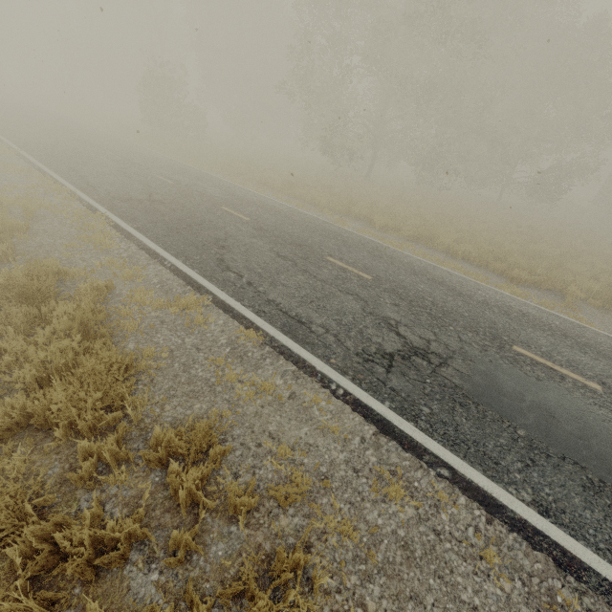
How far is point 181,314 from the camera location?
562 centimetres

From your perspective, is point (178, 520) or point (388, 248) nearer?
point (178, 520)

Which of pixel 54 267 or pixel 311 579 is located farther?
pixel 54 267

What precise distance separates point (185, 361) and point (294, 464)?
2287 mm

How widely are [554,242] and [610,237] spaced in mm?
10569

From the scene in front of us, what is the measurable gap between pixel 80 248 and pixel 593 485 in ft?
33.7

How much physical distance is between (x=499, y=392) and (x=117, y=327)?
21.2ft

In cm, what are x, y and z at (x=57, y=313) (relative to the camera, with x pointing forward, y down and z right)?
(457, 11, -371)

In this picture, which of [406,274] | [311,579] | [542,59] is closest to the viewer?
[311,579]

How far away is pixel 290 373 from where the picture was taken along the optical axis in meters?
4.88

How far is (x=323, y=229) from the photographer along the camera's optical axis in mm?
11430

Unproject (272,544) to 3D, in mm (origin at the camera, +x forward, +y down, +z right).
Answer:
(2922, 2278, -324)

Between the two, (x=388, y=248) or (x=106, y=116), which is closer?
(x=388, y=248)

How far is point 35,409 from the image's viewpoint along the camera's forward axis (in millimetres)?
3330

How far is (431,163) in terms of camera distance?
24141 millimetres

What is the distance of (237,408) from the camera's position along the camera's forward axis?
417cm

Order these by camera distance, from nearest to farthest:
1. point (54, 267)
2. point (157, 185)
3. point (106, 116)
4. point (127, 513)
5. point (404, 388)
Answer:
point (127, 513)
point (404, 388)
point (54, 267)
point (157, 185)
point (106, 116)

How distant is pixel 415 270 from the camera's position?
9.38 meters

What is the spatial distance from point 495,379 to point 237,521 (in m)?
4.68

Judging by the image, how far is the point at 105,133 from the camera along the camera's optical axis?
22625 millimetres

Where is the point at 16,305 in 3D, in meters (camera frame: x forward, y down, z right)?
(4.77, -0.01, -4.51)

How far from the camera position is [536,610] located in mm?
2850
